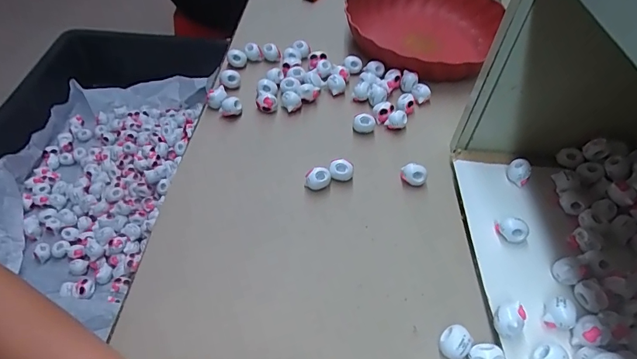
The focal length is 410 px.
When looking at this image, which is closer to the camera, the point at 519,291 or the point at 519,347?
the point at 519,347

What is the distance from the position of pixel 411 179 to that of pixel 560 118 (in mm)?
169

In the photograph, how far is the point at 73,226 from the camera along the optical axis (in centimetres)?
65.8

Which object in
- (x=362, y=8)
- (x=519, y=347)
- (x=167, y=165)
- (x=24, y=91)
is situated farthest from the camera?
(x=24, y=91)

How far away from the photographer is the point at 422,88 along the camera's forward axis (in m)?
0.52

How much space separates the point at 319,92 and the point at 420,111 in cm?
13.1

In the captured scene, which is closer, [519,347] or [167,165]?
[519,347]

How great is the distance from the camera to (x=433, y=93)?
538 mm

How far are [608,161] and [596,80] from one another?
82mm

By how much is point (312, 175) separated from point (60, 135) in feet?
2.22

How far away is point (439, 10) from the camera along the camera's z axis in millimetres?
671

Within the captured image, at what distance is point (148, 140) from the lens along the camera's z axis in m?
0.75

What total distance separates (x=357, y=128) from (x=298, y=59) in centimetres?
15.5

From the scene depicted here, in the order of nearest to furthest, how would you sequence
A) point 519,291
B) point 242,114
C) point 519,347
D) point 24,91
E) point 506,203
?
point 519,347
point 519,291
point 506,203
point 242,114
point 24,91

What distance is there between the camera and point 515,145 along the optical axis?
1.468ft

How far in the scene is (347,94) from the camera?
0.53 m

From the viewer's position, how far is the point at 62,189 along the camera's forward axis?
0.72 metres

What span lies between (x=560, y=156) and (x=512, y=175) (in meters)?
0.07

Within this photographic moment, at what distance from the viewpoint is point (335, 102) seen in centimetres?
52.3

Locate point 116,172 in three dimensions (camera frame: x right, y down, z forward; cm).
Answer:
(-35.8, -1.2, 71.8)

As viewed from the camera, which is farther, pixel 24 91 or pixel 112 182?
pixel 24 91

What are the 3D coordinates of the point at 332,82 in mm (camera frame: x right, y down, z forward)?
(18, -124, 523)

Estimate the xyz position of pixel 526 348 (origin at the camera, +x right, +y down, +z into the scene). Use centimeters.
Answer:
(15.8, 12.9, 30.9)
